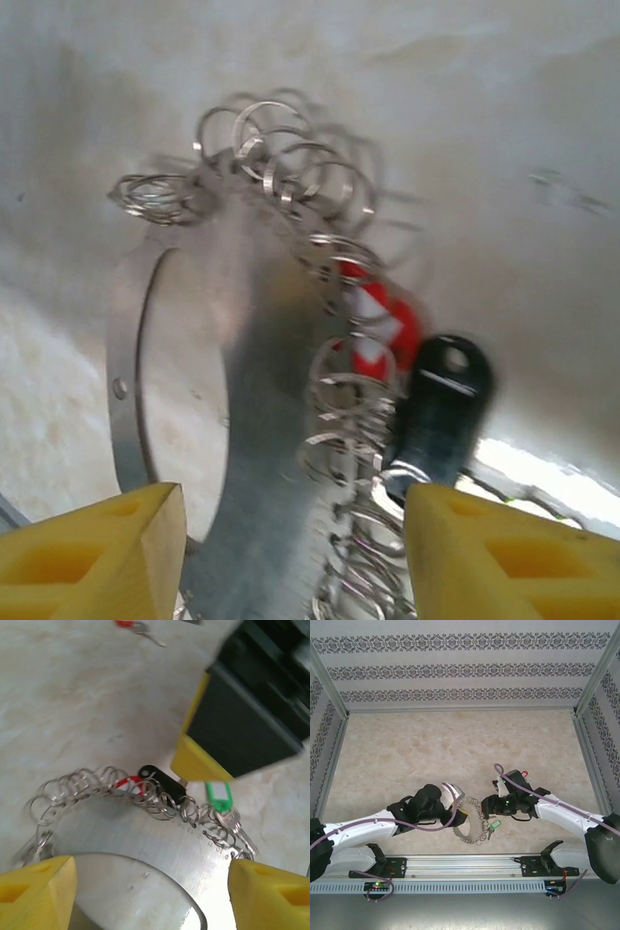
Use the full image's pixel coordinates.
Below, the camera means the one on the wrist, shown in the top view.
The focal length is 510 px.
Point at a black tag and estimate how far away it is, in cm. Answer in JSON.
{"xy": [440, 401], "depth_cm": 12.7}
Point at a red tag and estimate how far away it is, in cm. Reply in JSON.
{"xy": [376, 310], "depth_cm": 13.5}
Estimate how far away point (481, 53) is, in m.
0.11
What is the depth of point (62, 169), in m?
0.21
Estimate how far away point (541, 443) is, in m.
0.12
